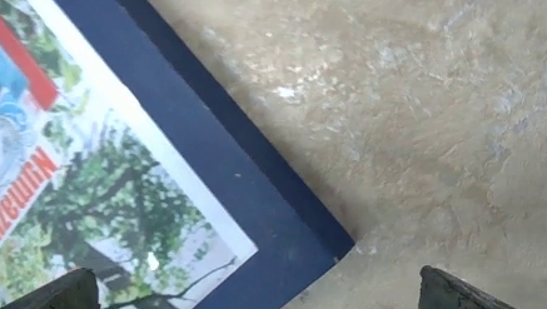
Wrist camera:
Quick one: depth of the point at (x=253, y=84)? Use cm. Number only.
19.4
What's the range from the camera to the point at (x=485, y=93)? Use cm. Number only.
16.3
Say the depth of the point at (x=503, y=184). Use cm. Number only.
16.5
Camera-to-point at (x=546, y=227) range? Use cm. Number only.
16.2
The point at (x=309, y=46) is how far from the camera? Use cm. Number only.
18.3
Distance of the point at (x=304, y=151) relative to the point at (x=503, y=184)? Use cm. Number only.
6.5
